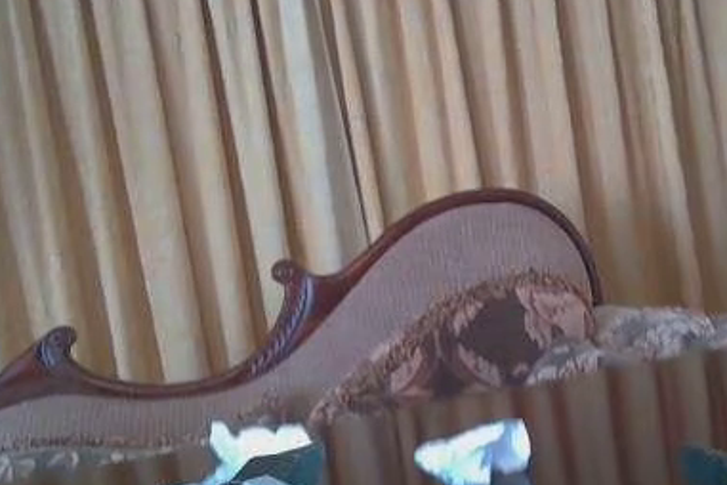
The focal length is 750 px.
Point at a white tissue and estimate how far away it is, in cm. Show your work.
Location: (464, 461)
Endpoints: (429, 473), (529, 442)
Size in the image = √((529 - 429)² + (473 - 442)²) = 105 px
Actual size ≈ 7.3 cm
Depth = focal length · actual size / size in the image = 750 · 7.3 / 105 = 52.1 cm
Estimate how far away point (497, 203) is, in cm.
196.5
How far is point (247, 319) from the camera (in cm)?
236.6
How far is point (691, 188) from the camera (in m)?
2.63
